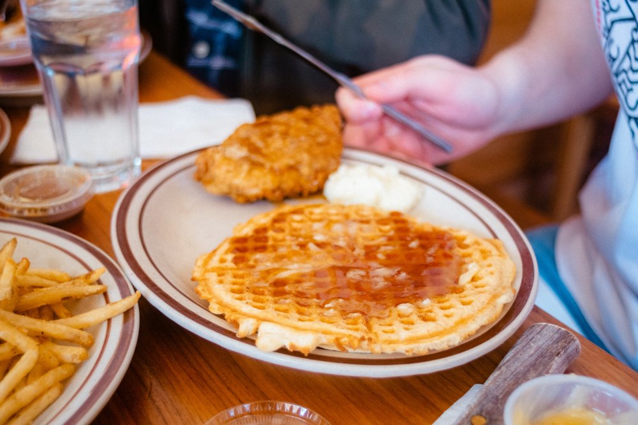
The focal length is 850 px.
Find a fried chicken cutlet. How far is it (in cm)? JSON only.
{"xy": [275, 156], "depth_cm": 59.2}
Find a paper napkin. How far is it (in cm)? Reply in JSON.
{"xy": [154, 129], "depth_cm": 68.4}
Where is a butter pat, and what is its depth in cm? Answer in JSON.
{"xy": [372, 187], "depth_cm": 57.8}
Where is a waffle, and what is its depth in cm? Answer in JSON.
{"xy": [353, 280], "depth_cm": 46.4}
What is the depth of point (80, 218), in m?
0.551
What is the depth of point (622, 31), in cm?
53.2
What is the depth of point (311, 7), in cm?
82.9
